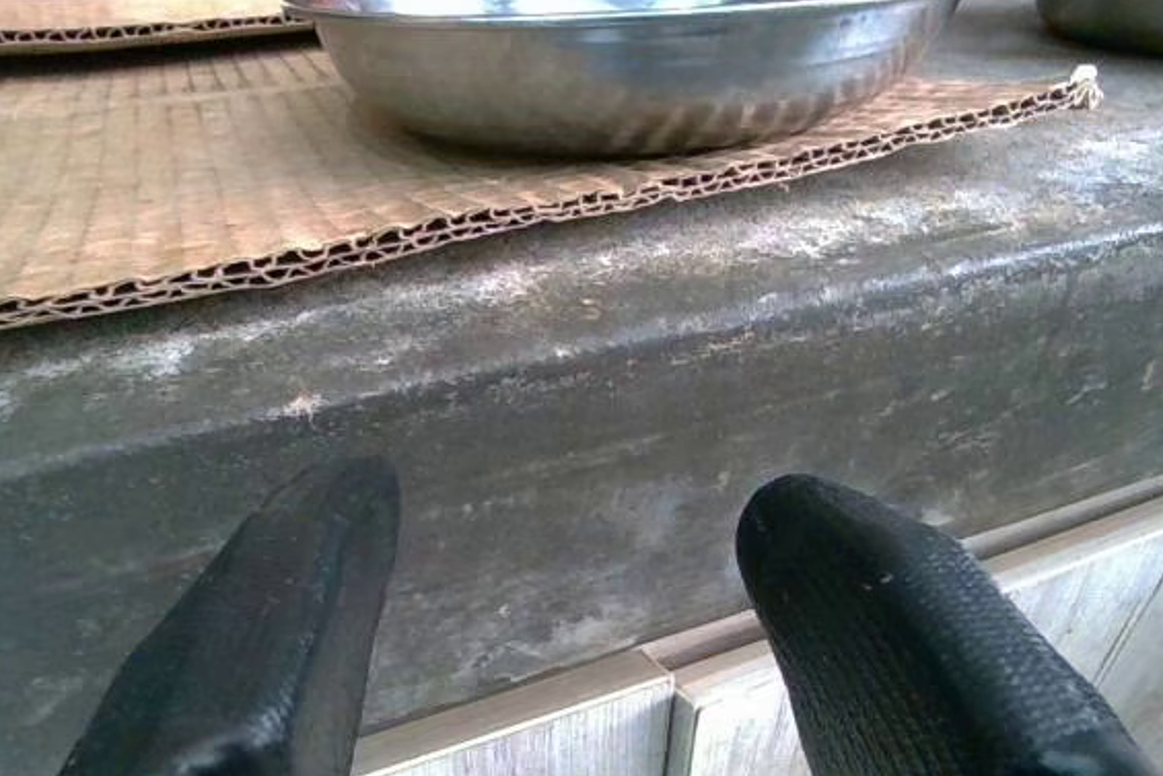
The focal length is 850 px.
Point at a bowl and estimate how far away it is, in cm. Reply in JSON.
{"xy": [645, 42], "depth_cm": 14.8}
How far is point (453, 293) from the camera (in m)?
0.146
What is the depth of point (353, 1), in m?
0.228
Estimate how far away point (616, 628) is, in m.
0.177
